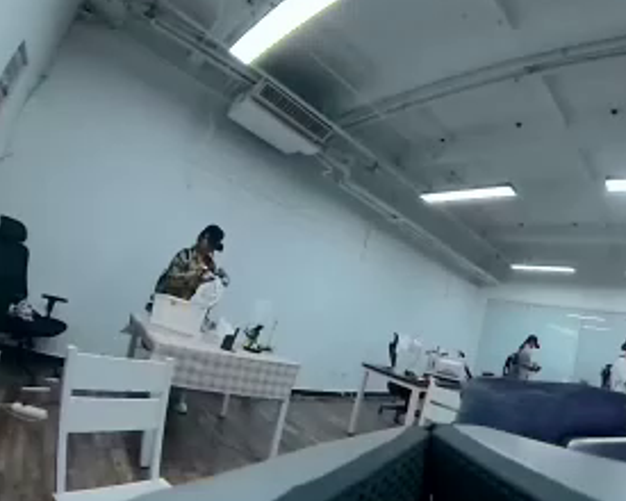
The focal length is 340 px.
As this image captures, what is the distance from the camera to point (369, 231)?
5.117 m

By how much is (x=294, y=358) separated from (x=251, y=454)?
196.7 centimetres

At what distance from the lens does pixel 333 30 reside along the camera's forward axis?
279.5 centimetres

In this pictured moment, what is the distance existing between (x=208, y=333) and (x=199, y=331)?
108mm

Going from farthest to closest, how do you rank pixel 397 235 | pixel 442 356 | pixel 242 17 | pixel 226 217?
pixel 397 235
pixel 226 217
pixel 442 356
pixel 242 17

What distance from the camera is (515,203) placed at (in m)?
4.906

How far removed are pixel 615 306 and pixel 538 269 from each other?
1567 mm

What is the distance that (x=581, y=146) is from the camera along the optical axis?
3.025 meters

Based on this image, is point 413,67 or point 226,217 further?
point 226,217

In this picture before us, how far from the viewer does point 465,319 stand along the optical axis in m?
6.164

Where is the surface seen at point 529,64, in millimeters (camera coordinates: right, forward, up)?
(1579, 2138, 1511)

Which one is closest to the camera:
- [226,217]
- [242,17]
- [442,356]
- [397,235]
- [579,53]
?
[579,53]

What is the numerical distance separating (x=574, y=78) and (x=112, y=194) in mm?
4316

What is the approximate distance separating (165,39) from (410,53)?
7.912ft

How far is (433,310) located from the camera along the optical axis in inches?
238.73

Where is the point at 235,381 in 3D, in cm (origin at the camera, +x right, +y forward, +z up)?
(-50.5, 212.7, -79.8)

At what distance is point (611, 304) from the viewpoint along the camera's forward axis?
430.6cm

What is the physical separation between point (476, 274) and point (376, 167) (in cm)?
346.0

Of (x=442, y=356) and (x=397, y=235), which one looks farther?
(x=397, y=235)

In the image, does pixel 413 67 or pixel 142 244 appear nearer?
pixel 413 67

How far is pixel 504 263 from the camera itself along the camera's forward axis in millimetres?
5756

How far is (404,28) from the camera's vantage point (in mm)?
2497

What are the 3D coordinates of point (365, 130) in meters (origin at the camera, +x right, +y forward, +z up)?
(0.629, 4.388, 1.574)
